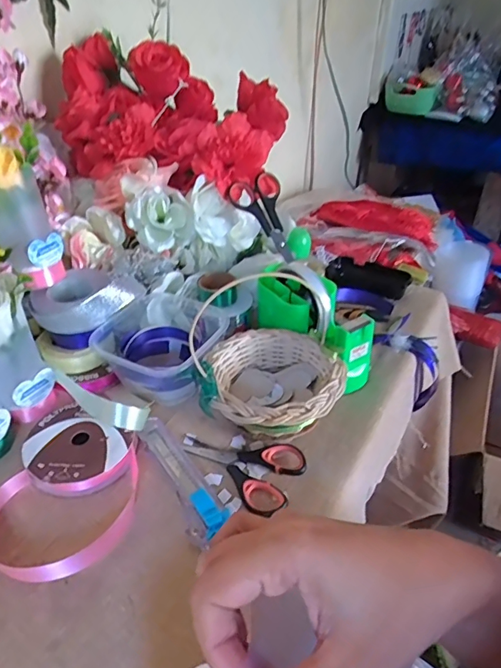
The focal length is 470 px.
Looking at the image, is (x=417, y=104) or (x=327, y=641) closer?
(x=327, y=641)

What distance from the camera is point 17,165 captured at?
450mm

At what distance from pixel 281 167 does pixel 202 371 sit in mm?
1223

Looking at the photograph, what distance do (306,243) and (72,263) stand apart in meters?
0.317

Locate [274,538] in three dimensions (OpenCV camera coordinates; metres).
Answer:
(0.010, 0.085, 0.197)

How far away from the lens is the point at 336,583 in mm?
190

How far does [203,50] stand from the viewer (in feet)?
2.801

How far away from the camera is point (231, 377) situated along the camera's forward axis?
1.576ft

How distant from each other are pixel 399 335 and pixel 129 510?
34.4 centimetres

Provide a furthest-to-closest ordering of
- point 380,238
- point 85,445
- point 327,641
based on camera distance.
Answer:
point 380,238 → point 85,445 → point 327,641

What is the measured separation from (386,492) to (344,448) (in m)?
0.388

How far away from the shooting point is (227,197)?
21.62 inches

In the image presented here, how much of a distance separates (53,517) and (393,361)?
0.371m

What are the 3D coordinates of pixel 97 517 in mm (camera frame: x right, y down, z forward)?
(-124, 148, 381)

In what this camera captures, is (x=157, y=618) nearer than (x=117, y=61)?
Yes

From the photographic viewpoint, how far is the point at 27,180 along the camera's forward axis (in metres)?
0.458

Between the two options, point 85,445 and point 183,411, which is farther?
point 183,411

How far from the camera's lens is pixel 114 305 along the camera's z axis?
0.477 meters

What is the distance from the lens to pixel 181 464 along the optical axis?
417 millimetres

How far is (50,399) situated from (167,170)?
285 millimetres

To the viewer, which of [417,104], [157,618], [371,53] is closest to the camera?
[157,618]

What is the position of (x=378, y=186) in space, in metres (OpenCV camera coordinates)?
(0.569, -0.653, 2.090)

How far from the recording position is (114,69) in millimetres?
616
